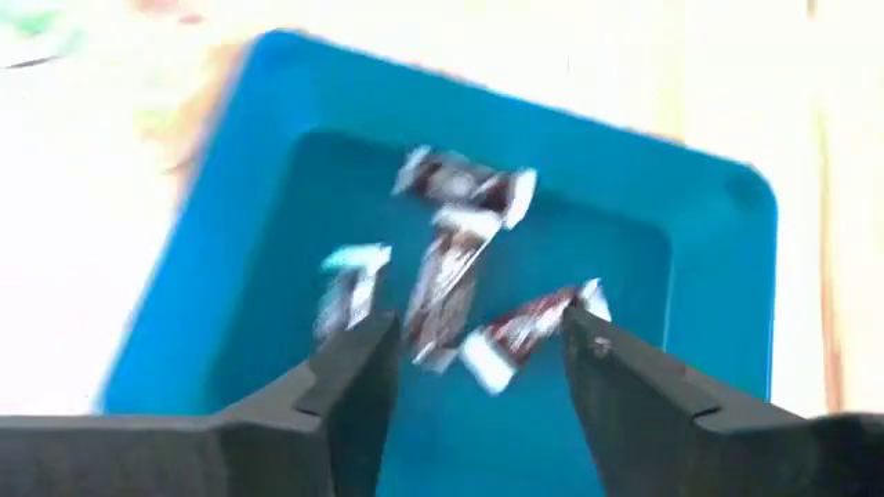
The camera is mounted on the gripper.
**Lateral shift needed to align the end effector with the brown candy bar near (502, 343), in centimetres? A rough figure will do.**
right 2 centimetres

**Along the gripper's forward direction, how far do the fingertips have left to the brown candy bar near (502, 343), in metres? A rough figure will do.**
0.11 metres

